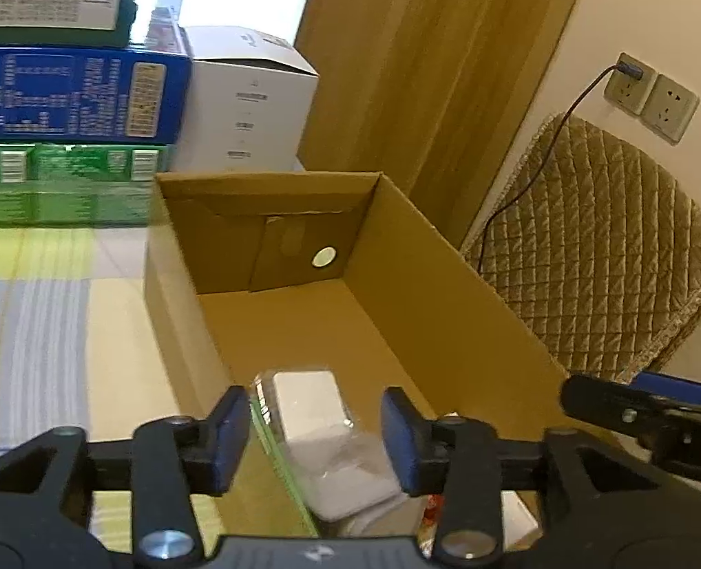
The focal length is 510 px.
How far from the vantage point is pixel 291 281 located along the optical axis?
50.6 centimetres

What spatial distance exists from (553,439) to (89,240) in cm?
48.2

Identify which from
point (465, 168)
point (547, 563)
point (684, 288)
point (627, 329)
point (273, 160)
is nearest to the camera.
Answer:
point (547, 563)

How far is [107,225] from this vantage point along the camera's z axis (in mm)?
487

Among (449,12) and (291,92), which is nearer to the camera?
(291,92)

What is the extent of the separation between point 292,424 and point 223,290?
0.568ft

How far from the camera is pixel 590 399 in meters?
0.20

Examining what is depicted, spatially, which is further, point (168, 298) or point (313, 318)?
point (313, 318)

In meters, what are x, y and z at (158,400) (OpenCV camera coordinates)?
(-0.144, 0.088, 0.364)

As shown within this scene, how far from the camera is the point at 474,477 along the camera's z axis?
8.1 centimetres

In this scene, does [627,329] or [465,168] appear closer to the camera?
[627,329]

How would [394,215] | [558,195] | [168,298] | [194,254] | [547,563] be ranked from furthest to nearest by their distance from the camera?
[558,195] > [394,215] > [194,254] > [168,298] > [547,563]

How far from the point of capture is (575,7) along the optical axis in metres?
0.78

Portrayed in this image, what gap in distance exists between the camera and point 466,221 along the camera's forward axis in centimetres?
106.3

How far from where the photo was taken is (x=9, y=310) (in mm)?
367

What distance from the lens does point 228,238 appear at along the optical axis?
1.407 ft

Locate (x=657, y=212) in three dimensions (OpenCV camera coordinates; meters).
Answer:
(0.457, -0.103, 0.663)

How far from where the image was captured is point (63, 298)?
1.311 feet

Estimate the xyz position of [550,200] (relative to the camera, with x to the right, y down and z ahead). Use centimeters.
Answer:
(34.2, -14.1, 82.3)

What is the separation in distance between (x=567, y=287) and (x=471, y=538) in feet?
2.64

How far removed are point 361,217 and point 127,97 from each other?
9.76 inches

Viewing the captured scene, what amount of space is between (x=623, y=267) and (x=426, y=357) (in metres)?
0.45

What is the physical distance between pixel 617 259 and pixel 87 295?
71.3cm
